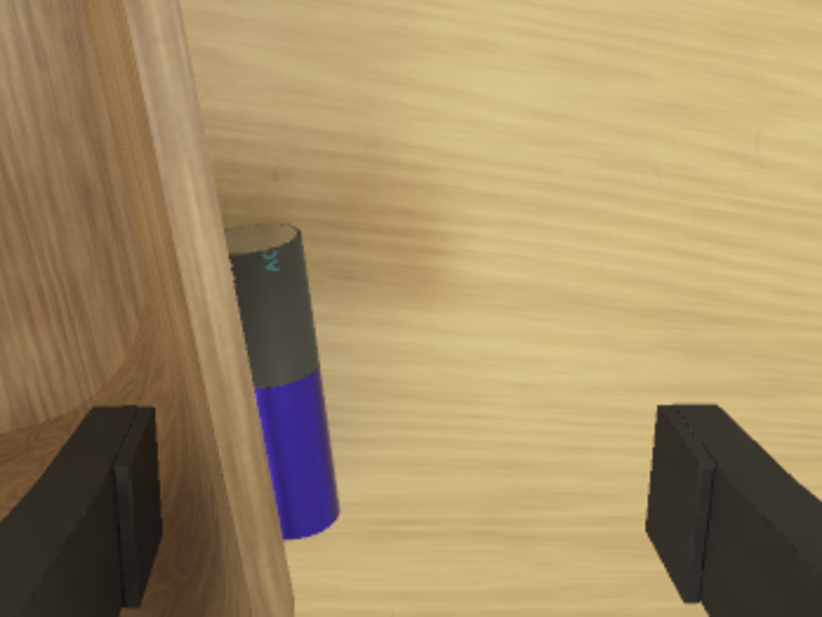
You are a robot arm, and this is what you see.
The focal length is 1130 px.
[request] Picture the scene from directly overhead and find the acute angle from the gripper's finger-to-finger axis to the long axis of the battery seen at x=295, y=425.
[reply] 83 degrees
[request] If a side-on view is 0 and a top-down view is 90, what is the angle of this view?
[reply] 63 degrees
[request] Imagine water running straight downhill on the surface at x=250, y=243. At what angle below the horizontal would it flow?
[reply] 88 degrees
